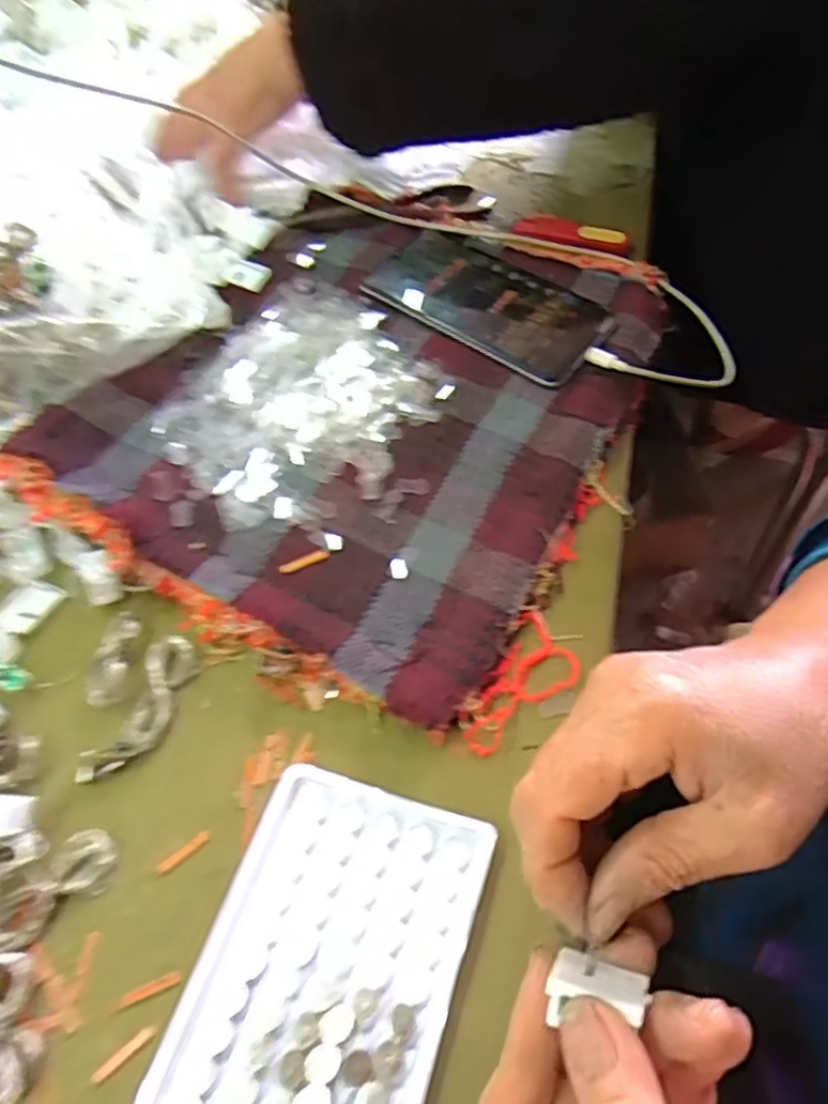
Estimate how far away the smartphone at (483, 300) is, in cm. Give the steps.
Opposite edges: (390, 256), (587, 358)
Actual size across the line of sight: about 14.5 cm
Apparent size = sqrt((587 - 390)^2 + (358 - 256)^2) = 222 px
Focal length: about 720 px
Depth = focal length * actual size / apparent size = 720 * 14.5 / 222 = 47.0 cm
